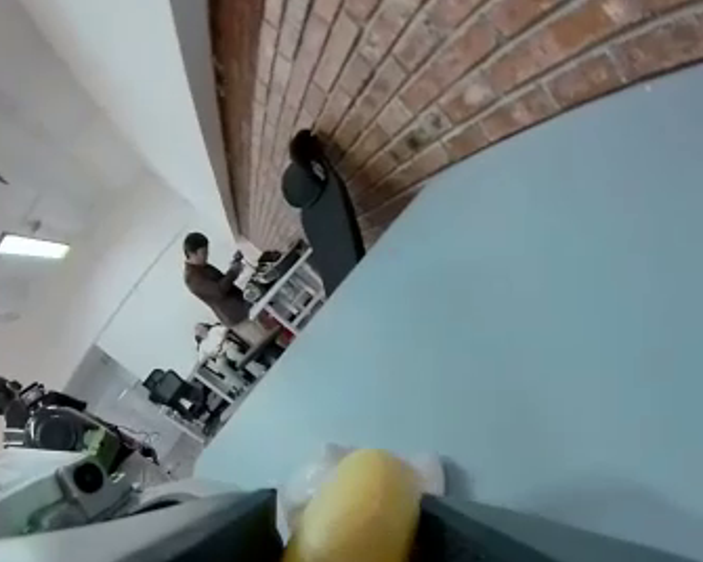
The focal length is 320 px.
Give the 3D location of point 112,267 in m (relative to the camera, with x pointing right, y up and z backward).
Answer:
(-3.301, 0.295, -3.809)

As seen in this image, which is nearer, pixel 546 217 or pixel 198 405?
pixel 546 217

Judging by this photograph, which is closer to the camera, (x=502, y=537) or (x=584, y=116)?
(x=502, y=537)

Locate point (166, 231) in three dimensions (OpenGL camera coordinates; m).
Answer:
(-2.516, 0.742, -4.027)

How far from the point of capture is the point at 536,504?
3.96 inches

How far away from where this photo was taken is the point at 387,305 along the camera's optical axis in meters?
0.379

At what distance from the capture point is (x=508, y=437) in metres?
0.137

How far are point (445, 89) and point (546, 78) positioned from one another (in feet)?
0.576

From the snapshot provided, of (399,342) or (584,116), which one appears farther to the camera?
(584,116)

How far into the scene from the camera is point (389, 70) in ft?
1.791

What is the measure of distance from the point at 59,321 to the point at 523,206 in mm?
5463

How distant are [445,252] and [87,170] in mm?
4124

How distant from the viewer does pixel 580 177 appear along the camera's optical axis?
256mm

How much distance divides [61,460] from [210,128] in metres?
1.345

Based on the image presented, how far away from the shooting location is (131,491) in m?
0.138

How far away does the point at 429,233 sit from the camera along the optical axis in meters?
0.450

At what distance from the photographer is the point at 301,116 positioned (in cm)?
88.1
